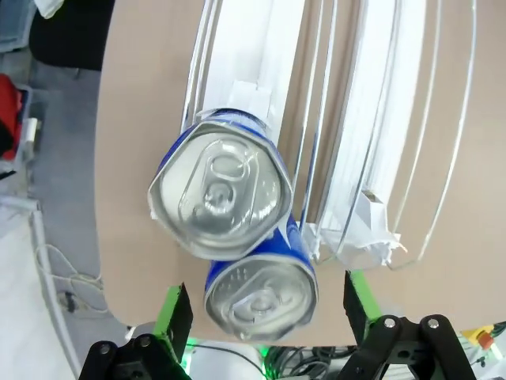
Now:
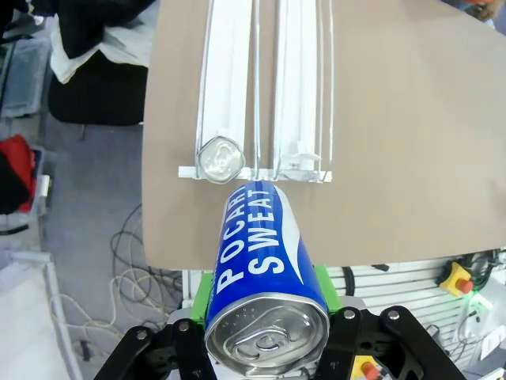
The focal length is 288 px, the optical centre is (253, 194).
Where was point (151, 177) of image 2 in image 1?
[106, 209]
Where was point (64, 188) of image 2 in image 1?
[54, 131]
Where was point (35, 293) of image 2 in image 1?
[19, 244]
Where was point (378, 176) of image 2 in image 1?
[455, 240]
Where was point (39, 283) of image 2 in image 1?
[24, 233]
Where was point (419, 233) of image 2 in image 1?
[471, 306]
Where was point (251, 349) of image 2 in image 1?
moved
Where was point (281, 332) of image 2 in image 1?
moved
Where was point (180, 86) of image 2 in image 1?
[161, 51]
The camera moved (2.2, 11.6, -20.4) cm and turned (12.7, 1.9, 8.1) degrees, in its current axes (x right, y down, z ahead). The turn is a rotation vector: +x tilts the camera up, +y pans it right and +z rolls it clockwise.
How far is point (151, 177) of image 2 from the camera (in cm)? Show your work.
Match in image 1: (106, 209)
Lens distortion: too large to triangulate
Depth by eye ≈ 43.9 cm
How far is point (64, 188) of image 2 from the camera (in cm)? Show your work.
Match in image 1: (54, 131)
Lens distortion: too large to triangulate
Depth by eye ≈ 127.2 cm
